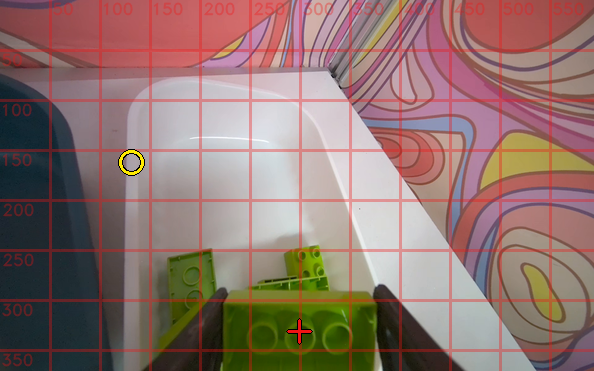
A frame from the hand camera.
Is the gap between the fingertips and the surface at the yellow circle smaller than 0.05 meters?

no

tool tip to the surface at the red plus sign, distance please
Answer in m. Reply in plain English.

Estimated at 0.015 meters.

